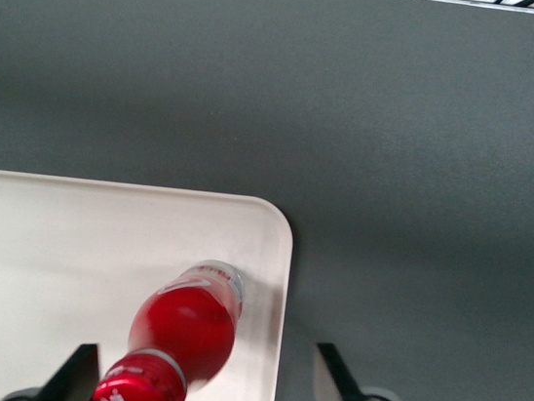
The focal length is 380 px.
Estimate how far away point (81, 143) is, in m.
0.296
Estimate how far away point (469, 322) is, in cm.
27.7
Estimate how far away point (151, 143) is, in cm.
29.3
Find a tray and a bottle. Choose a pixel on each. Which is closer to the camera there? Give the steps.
Tray: pixel (32, 266), depth ≈ 29.7 cm
Bottle: pixel (181, 334), depth ≈ 16.3 cm
Comparison: 16.3 < 29.7
Closer to the camera: bottle
